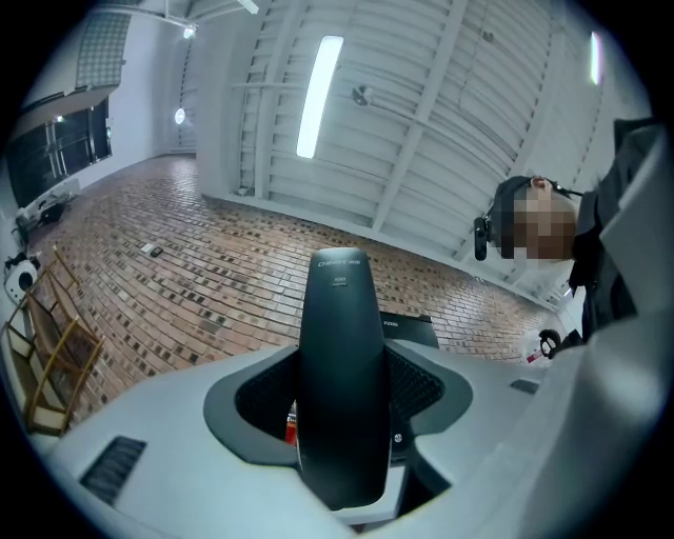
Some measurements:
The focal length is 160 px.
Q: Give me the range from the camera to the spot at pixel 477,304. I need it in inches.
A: 57.3 in
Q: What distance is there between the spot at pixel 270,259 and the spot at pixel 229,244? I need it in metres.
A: 0.378 m
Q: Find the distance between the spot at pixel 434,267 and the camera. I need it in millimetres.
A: 1732 mm
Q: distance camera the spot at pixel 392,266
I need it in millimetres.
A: 1483 mm
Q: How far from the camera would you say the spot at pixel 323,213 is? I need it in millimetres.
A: 2067 mm
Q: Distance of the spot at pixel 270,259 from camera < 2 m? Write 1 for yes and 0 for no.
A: 1
